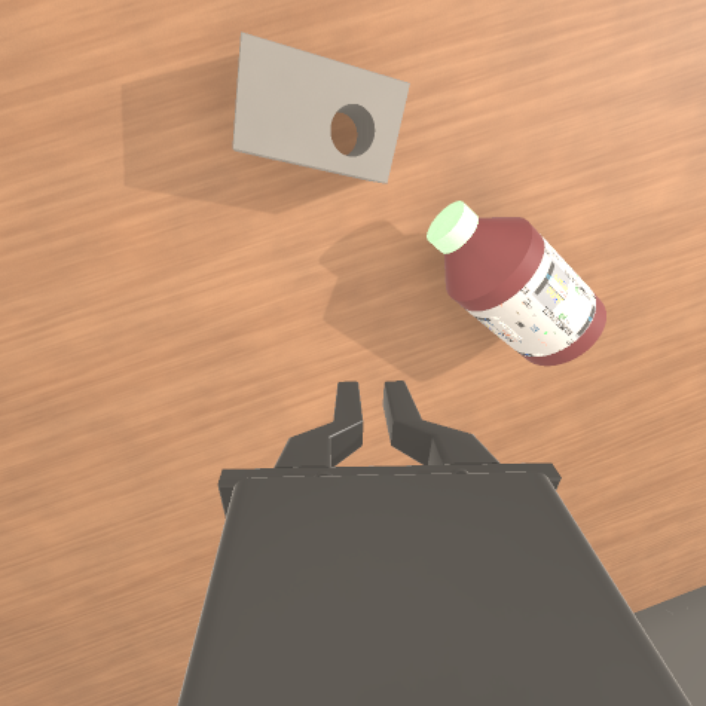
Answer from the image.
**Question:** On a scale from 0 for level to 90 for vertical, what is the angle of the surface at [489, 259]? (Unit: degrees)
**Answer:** Around 38 degrees

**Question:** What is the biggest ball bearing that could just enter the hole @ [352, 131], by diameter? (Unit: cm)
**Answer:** Around 2.4 centimetres

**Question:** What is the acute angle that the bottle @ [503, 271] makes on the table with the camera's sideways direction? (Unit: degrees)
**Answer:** Around 39 degrees

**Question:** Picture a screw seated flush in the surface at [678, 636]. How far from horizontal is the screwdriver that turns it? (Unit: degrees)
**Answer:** Around 0 degrees

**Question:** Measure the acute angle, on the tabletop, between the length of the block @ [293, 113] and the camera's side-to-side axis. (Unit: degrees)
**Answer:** Around 12 degrees

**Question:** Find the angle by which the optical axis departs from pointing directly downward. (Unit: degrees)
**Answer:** Around 30 degrees

